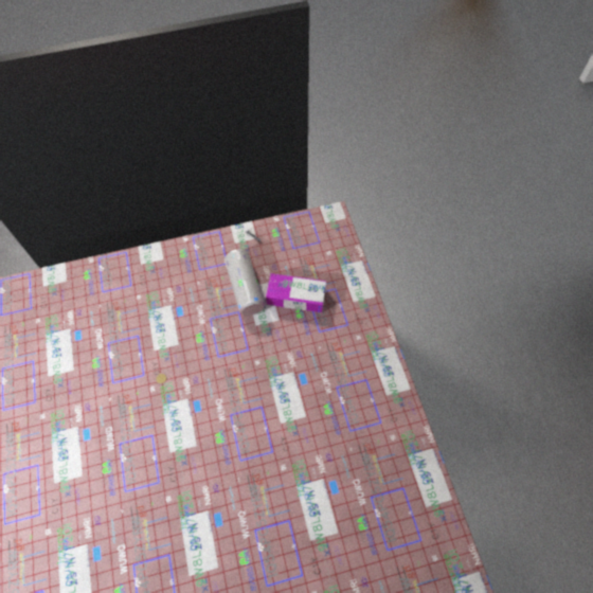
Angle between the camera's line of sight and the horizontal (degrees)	62°
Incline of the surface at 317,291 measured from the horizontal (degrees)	0°
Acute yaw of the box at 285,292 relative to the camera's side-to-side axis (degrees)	9°
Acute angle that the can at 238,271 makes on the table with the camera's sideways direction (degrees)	73°
